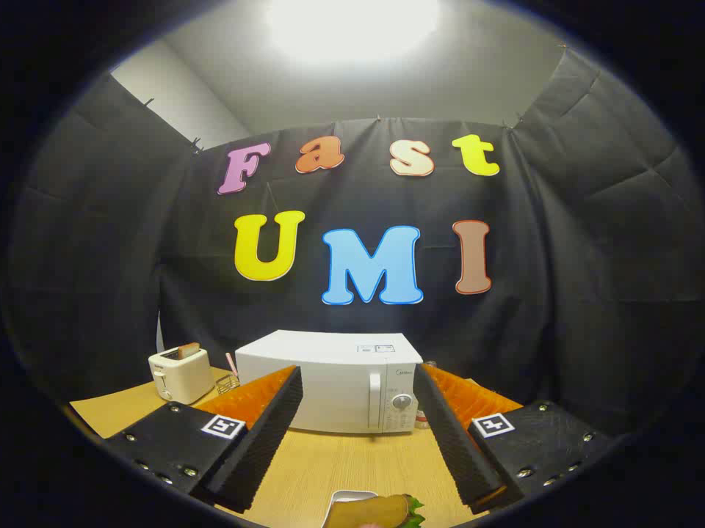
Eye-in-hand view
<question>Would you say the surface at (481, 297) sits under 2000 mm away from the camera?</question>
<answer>yes</answer>
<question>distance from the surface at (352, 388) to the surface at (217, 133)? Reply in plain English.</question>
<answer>The distance separating the surface at (352, 388) and the surface at (217, 133) is roughly 2616 mm.</answer>
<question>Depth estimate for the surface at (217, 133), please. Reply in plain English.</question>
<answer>The camera sees the surface at (217, 133) at a depth of 1768 mm.</answer>
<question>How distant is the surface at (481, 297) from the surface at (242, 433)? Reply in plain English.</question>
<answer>The Euclidean distance from the surface at (242, 433) to the surface at (481, 297) measures 874 mm.</answer>
